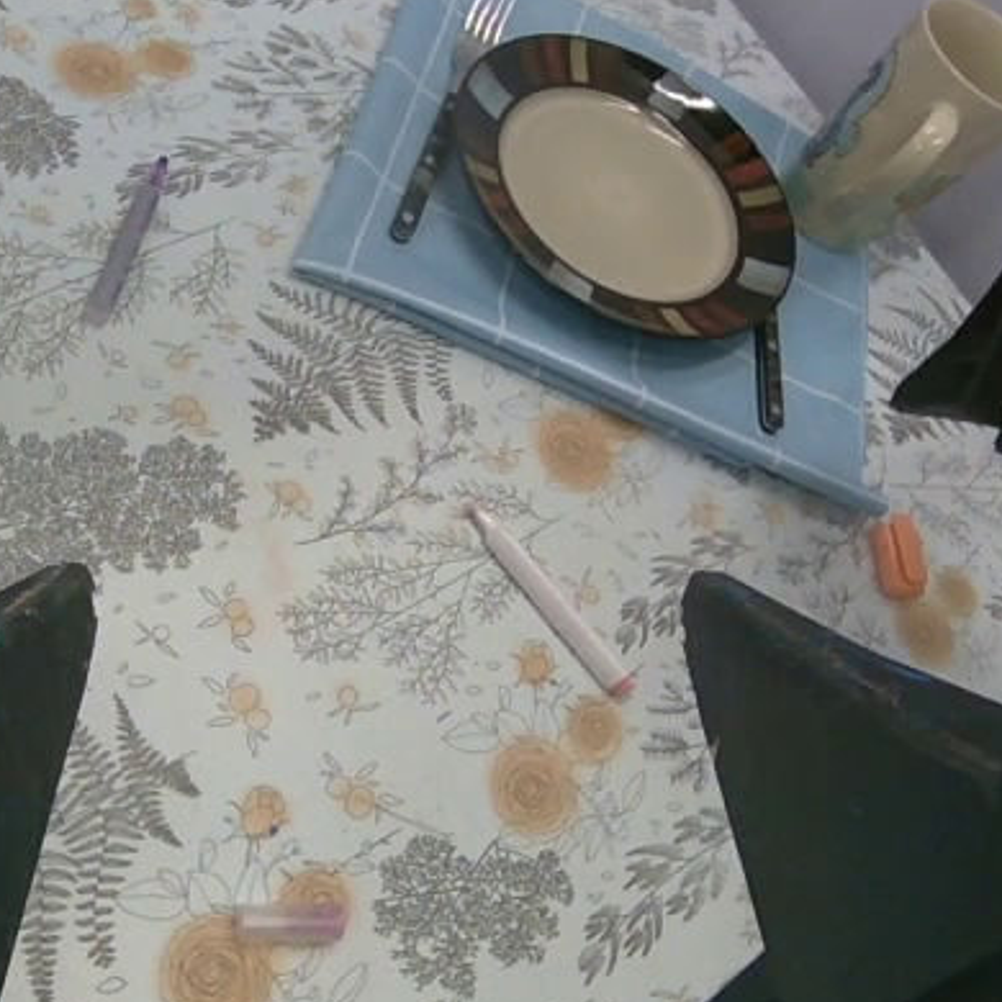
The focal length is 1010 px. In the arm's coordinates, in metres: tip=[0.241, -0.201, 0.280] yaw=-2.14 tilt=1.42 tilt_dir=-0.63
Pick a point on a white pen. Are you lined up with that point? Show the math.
White pen: pixel (509, 553)
Spot straight below the gripper: (132, 867)
Offset right in the picture: about 0.149 m
Offset up in the picture: about 0.143 m
Picture right, in the arm's axes = (cos(yaw), sin(yaw)) = (cos(-2.14), sin(-2.14)) = (-0.539, -0.842)
Picture up, in the arm's axes = (-sin(yaw), cos(yaw)) = (0.842, -0.539)
Move = offset right * picture right + offset up * picture up = 0.149 * (-0.539, -0.842) + 0.143 * (0.842, -0.539) = (0.040, -0.203) m
Goal = tip + move = (0.241, -0.201) + (0.040, -0.203) = (0.281, -0.404) m
Length of the move = sqrt(0.040^2 + (-0.203)^2) = 0.207 m
Lined up (within 0.02 m)? 0.207 >= 0.02, so no
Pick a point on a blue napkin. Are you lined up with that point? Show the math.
Blue napkin: pixel (458, 283)
Spot straight below the gripper: (132, 867)
Offset right in the picture: about 0.125 m
Offset up in the picture: about 0.293 m
Picture right, in the arm's axes = (cos(yaw), sin(yaw)) = (cos(-2.14), sin(-2.14)) = (-0.539, -0.842)
Picture up, in the arm's axes = (-sin(yaw), cos(yaw)) = (0.842, -0.539)
Move = offset right * picture right + offset up * picture up = 0.125 * (-0.539, -0.842) + 0.293 * (0.842, -0.539) = (0.179, -0.263) m
Goal = tip + move = (0.241, -0.201) + (0.179, -0.263) = (0.420, -0.464) m
Length of the move = sqrt(0.179^2 + (-0.263)^2) = 0.318 m
Lined up (within 0.02 m)? 0.318 >= 0.02, so no
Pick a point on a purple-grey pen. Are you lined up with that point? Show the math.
Purple-grey pen: pixel (134, 229)
Spot straight below the gripper: (132, 867)
Offset right in the picture: about -0.039 m
Offset up in the picture: about 0.276 m
Picture right, in the arm's axes = (cos(yaw), sin(yaw)) = (cos(-2.14), sin(-2.14)) = (-0.539, -0.842)
Picture up, in the arm's axes = (-sin(yaw), cos(yaw)) = (0.842, -0.539)
Move = offset right * picture right + offset up * picture up = -0.039 * (-0.539, -0.842) + 0.276 * (0.842, -0.539) = (0.253, -0.116) m
Goal = tip + move = (0.241, -0.201) + (0.253, -0.116) = (0.494, -0.317) m
Length of the move = sqrt(0.253^2 + (-0.116)^2) = 0.278 m
Lined up (within 0.02 m)? 0.278 >= 0.02, so no
